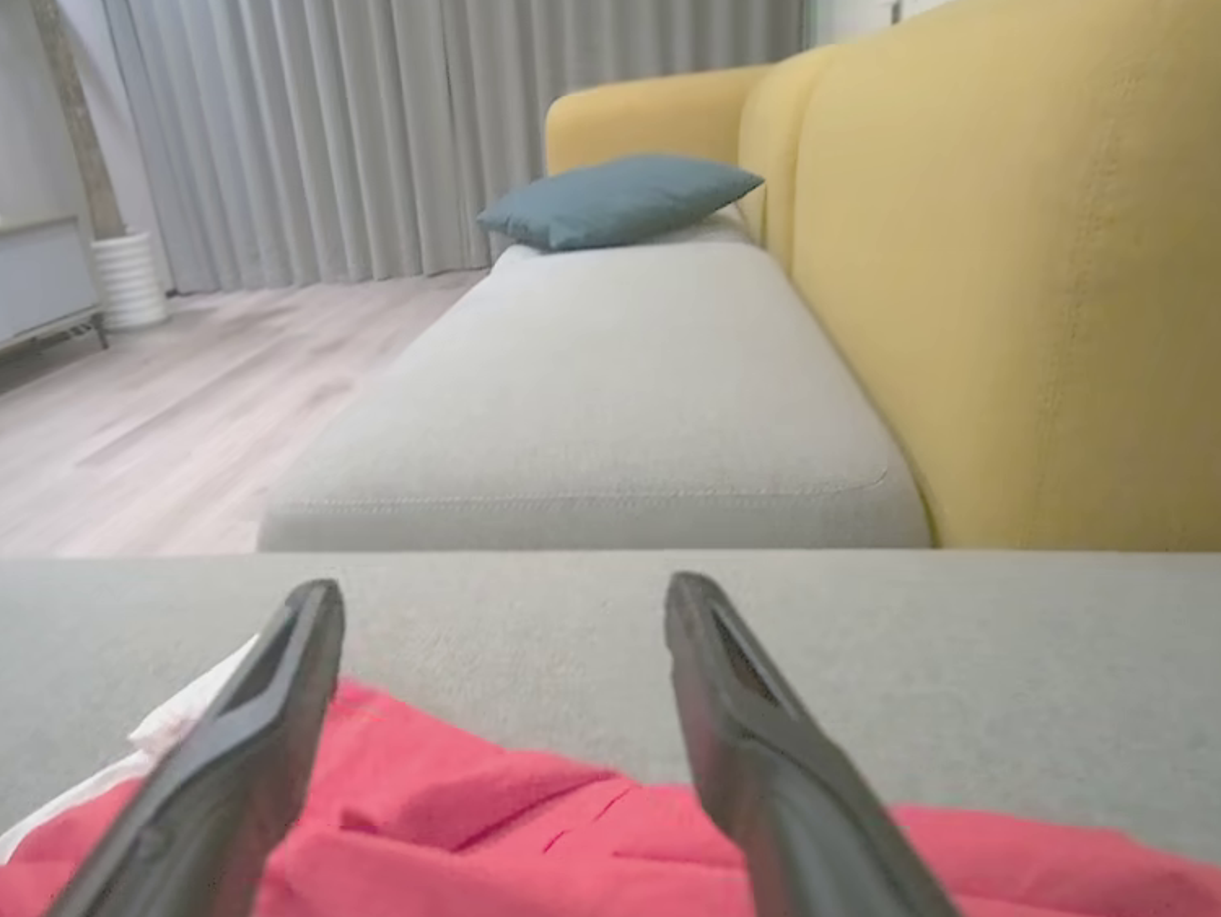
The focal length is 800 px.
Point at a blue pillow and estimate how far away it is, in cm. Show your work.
Location: (598, 207)
Opposite edges: (501, 232), (743, 170)
Apparent size = √((743 − 501)² + (232 − 170)²) = 250 px
Real size ≈ 51.3 cm
Distance from the camera = focal length × real size / apparent size = 800 × 51.3 / 250 = 164.2 cm
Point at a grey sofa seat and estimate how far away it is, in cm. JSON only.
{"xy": [627, 406], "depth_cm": 70.5}
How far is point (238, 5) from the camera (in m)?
3.366
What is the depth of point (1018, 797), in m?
0.263
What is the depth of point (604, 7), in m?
3.133
